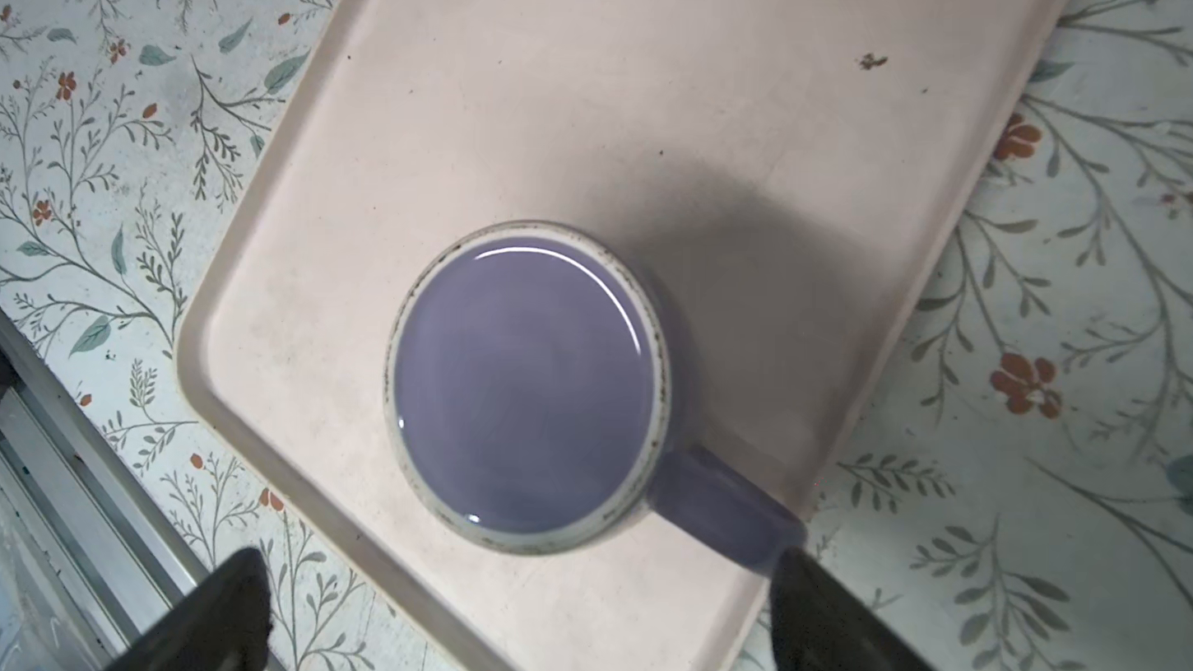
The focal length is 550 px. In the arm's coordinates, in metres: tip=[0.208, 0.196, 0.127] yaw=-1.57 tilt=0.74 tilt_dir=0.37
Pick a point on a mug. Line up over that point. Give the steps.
Mug: at (540, 403)
Spot straight below the gripper: (566, 543)
Gap right in the picture ≈ -0.006 m
Gap up in the picture ≈ 0.027 m
Picture right, in the arm's axes = (cos(yaw), sin(yaw)) = (cos(-1.57), sin(-1.57)) = (0.001, -1.000)
Picture up, in the arm's axes = (-sin(yaw), cos(yaw)) = (1.000, 0.001)
Move = gap right × picture right + gap up × picture up = -0.006 × (0.001, -1.000) + 0.027 × (1.000, 0.001) = (0.027, 0.006) m
Goal = tip + move = (0.208, 0.196) + (0.027, 0.006) = (0.235, 0.202) m
Distance to move = √(0.027² + 0.006²) = 0.028 m
Lined up already (within 0.02 m)? 0.028 ≥ 0.02, so no
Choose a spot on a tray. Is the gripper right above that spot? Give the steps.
Tray: at (601, 36)
Spot straight below the gripper: (566, 543)
Gap right in the picture ≈ -0.004 m
Gap up in the picture ≈ 0.166 m
Picture right, in the arm's axes = (cos(yaw), sin(yaw)) = (cos(-1.57), sin(-1.57)) = (0.001, -1.000)
Picture up, in the arm's axes = (-sin(yaw), cos(yaw)) = (1.000, 0.001)
Move = gap right × picture right + gap up × picture up = -0.004 × (0.001, -1.000) + 0.166 × (1.000, 0.001) = (0.166, 0.004) m
Goal = tip + move = (0.208, 0.196) + (0.166, 0.004) = (0.374, 0.200) m
Distance to move = √(0.166² + 0.004²) = 0.166 m
Lined up (within 0.02 m)? 0.166 ≥ 0.02, so no
